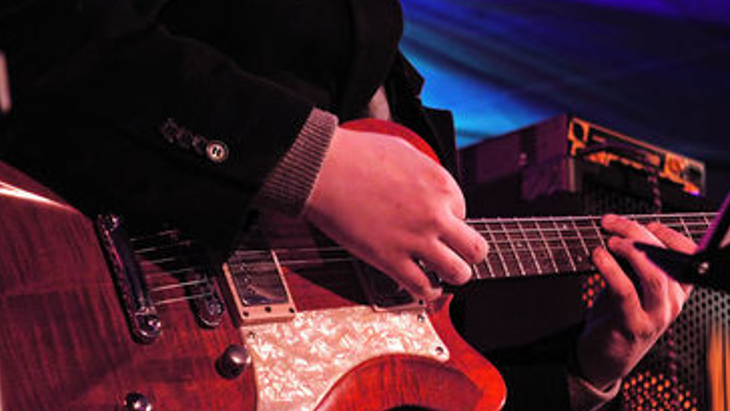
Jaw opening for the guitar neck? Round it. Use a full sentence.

A gripper closing on the guitar neck needs an opening of about 0.06 meters.

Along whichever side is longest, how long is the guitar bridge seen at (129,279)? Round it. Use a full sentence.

A ruler laid along the guitar bridge seen at (129,279) would read about 0.10 meters.

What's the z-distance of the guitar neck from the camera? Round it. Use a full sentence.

From where the picture was taken, the guitar neck is about 1.41 meters away.

